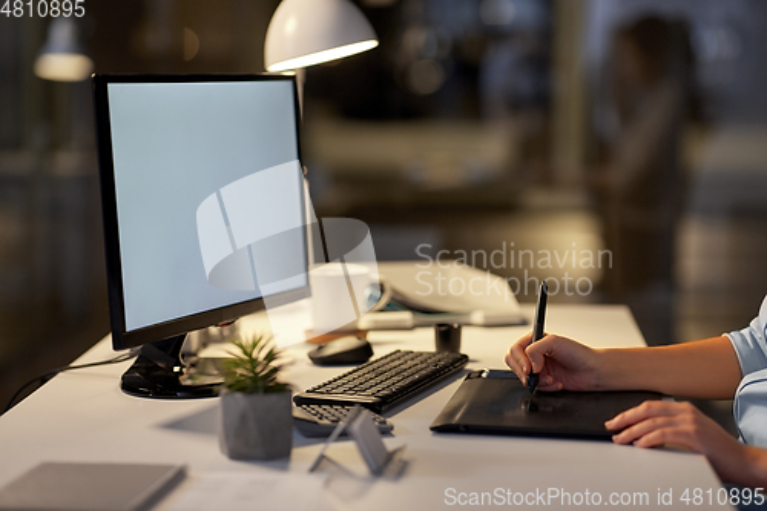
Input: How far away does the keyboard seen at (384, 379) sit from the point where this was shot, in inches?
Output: 62.3 inches.
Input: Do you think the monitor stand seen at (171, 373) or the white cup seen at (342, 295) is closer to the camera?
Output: The monitor stand.
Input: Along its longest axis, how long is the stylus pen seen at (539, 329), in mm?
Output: 146 millimeters.
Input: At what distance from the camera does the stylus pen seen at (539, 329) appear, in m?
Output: 1.558 meters.
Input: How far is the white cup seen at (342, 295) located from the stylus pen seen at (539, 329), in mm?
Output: 465 millimeters.
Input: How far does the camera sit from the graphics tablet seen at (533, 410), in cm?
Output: 145.6 centimeters.
